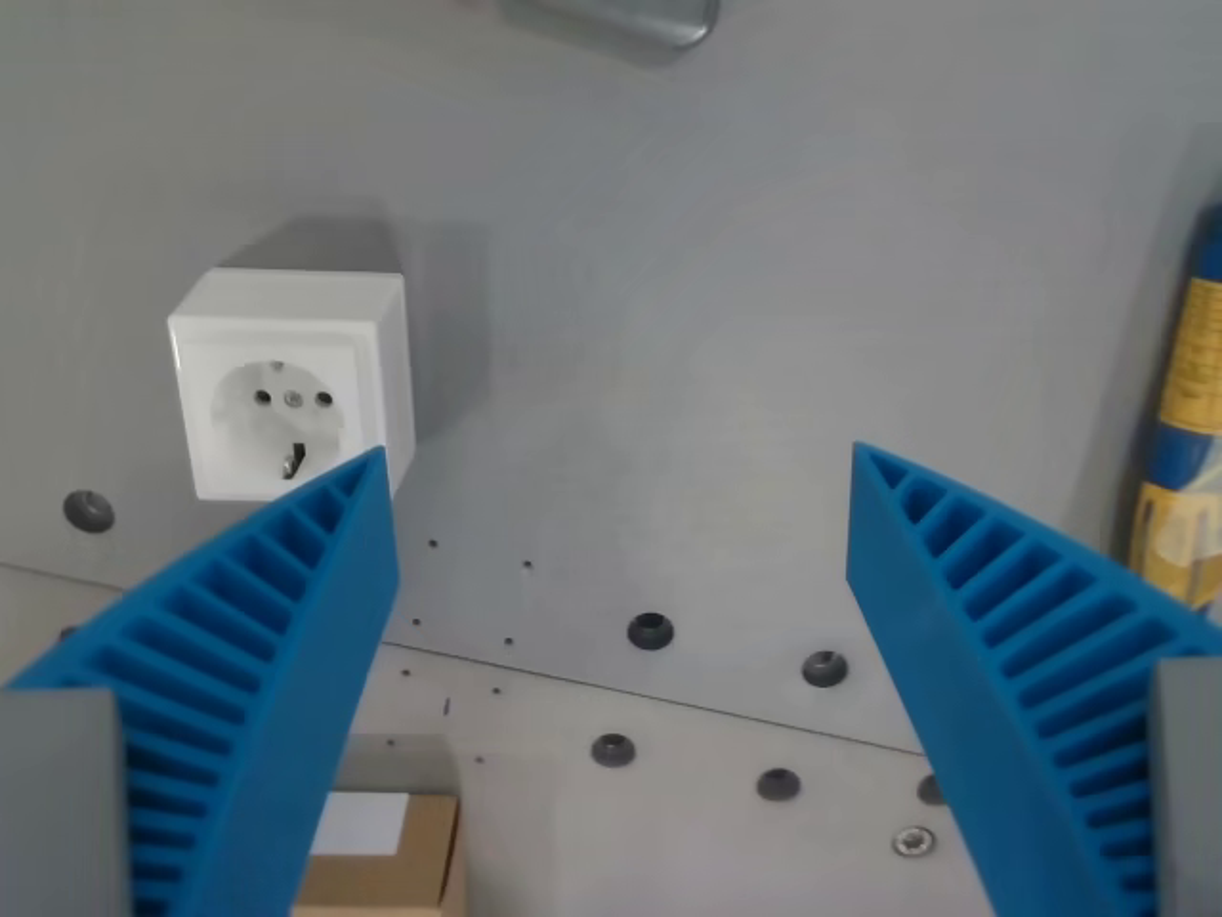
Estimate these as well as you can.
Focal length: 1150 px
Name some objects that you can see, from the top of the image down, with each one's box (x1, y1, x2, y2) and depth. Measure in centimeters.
1. gray metal object: [0, 0, 1222, 751]; 38.8 cm
2. white power socket: [168, 267, 414, 501]; 36.1 cm
3. gray metal object: [63, 489, 115, 535]; 42.4 cm
4. gray metal object: [626, 611, 676, 651]; 44.5 cm
5. gray metal object: [802, 651, 848, 688]; 45.2 cm
6. gray metal object: [590, 734, 636, 768]; 47.2 cm
7. gray metal object: [756, 768, 802, 802]; 47.9 cm
8. gray metal object: [916, 774, 945, 806]; 48.0 cm
9. cardboard box: [292, 795, 466, 917]; 43.9 cm
10. gray metal object: [892, 825, 936, 858]; 49.2 cm

